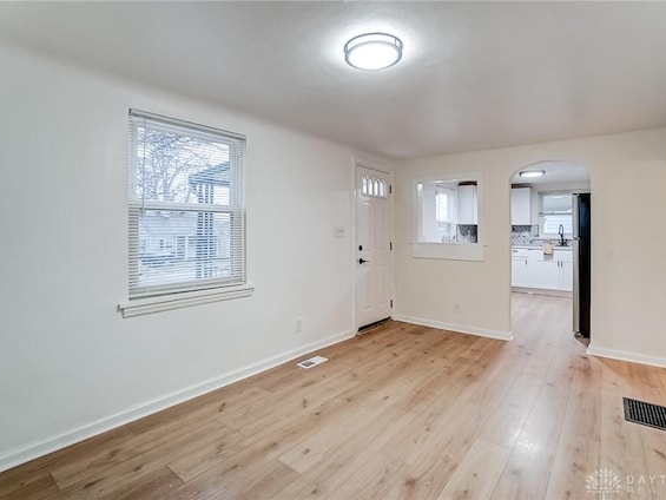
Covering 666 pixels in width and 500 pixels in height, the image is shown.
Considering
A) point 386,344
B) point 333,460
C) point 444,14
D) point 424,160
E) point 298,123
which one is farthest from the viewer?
point 424,160

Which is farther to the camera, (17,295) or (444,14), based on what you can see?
(17,295)

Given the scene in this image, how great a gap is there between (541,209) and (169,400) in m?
7.92

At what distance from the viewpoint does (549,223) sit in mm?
7642

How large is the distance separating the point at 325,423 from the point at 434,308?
111 inches

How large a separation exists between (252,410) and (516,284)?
259 inches

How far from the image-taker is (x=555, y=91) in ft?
8.14

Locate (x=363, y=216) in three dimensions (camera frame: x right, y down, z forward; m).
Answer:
(0.39, -0.43, 4.53)

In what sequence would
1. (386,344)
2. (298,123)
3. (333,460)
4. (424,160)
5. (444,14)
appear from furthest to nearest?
(424,160) → (386,344) → (298,123) → (333,460) → (444,14)

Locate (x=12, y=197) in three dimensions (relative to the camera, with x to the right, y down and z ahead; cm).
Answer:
(-174, -29, 197)

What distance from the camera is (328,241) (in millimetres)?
3972

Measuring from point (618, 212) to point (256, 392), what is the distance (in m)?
3.82

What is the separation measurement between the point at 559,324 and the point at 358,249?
2.97m

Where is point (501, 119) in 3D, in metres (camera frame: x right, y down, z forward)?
(1.49, -1.15, 3.11)

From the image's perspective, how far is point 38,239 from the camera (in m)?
2.05

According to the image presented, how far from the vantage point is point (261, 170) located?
127 inches

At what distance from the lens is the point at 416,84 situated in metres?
2.39

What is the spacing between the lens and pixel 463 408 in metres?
2.53

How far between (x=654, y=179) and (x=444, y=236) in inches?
157

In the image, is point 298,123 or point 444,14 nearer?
point 444,14

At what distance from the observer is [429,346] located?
394cm

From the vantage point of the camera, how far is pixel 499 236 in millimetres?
4225

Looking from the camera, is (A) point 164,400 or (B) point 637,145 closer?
(A) point 164,400
